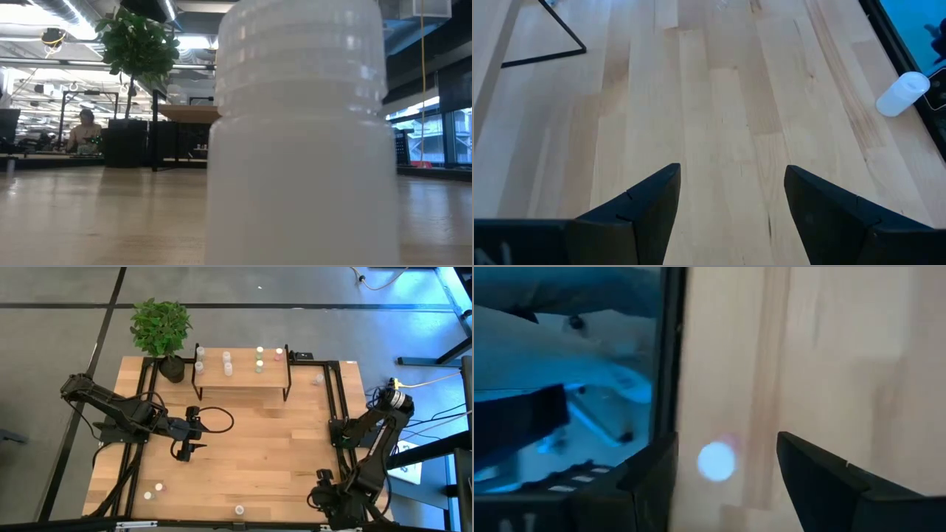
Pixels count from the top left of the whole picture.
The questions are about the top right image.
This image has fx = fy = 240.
Operator: is the white bottle seen at <901, 93> thinner than 2cm across
Answer yes or no.
Robot: no
